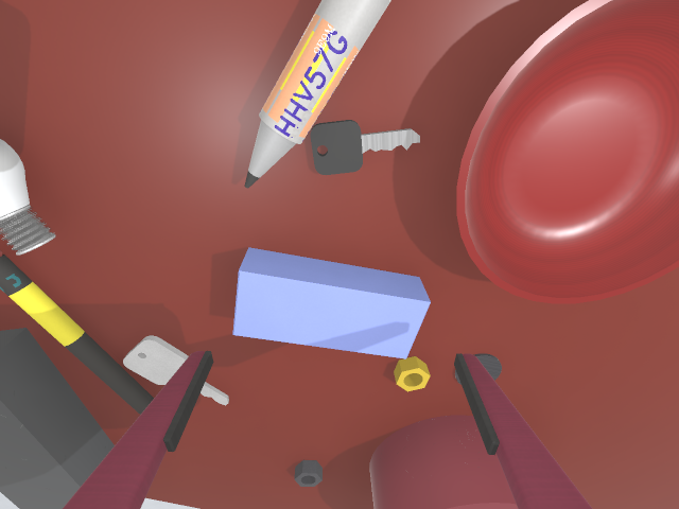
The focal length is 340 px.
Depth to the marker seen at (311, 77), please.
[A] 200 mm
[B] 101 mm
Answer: B
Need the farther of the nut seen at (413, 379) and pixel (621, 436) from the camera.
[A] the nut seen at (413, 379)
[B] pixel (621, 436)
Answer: B
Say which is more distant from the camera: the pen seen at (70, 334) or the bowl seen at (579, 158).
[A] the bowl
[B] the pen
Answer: B
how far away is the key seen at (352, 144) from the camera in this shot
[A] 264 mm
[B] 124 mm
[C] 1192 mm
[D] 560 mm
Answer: B
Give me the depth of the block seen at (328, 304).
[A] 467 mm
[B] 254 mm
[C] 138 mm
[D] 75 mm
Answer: C
